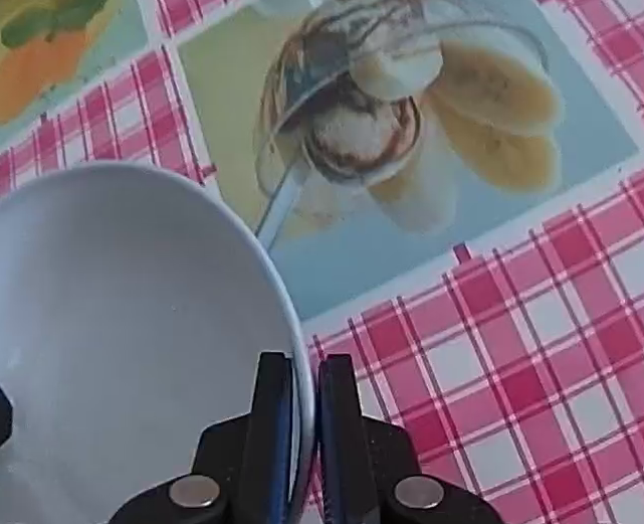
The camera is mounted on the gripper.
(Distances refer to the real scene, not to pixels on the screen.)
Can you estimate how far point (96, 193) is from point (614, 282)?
About 0.128 m.
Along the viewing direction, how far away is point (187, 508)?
It's roughly 0.075 m from the lens.
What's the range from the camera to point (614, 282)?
Maybe 0.141 m.
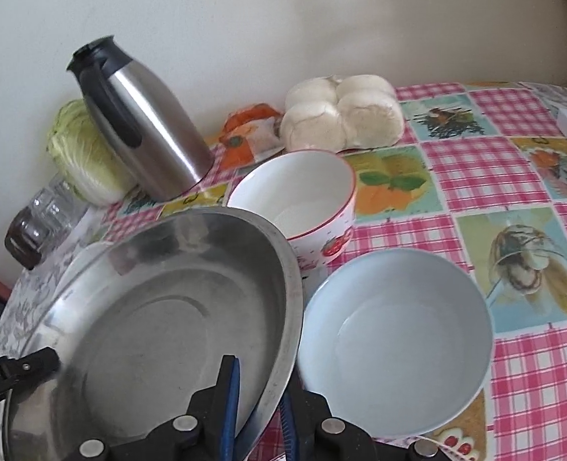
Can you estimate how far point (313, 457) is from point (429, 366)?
About 0.129 m.
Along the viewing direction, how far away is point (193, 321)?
It's roughly 0.175 m from the lens.
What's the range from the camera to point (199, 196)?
Maybe 0.420 m.
